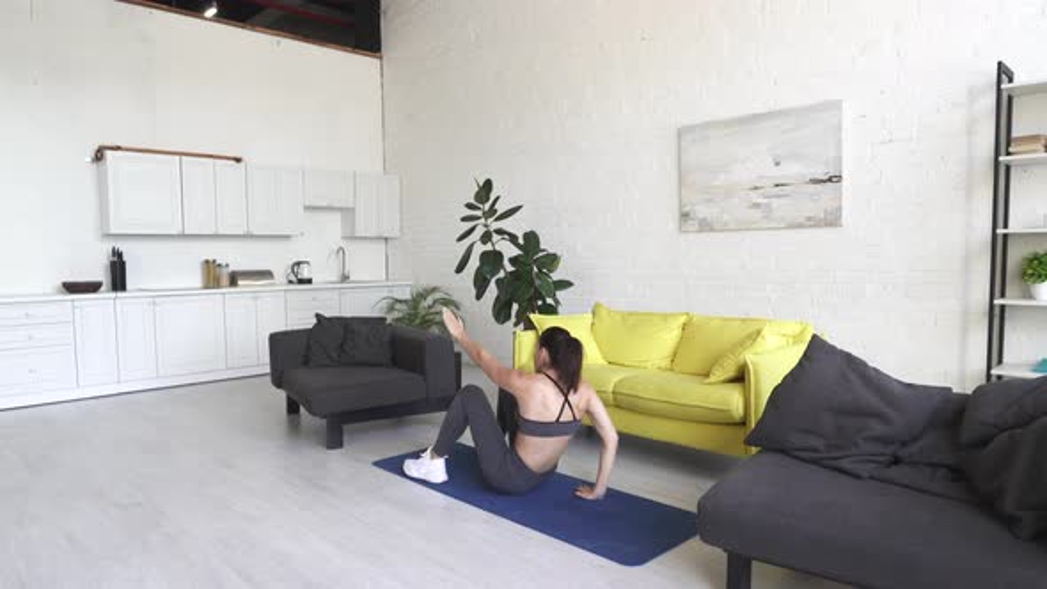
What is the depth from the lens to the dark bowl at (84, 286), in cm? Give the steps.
Edges: (61, 287), (102, 286)
Physical size parallel to the image plane ~ 35.7 cm
Size in pixels = sqrt((102 - 61)**2 + (287 - 286)**2) = 41 px
Focal length ~ 680 px
Depth = focal length * physical size / size in pixels = 680 * 35.7 / 41 = 592.1 cm
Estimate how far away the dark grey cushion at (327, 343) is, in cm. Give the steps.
Edges: (321, 313), (315, 367)
Physical size parallel to the image plane ~ 38.5 cm
Size in pixels = sqrt((321 - 315)**2 + (367 - 313)**2) = 54 px
Depth = focal length * physical size / size in pixels = 680 * 38.5 / 54 = 484.8 cm
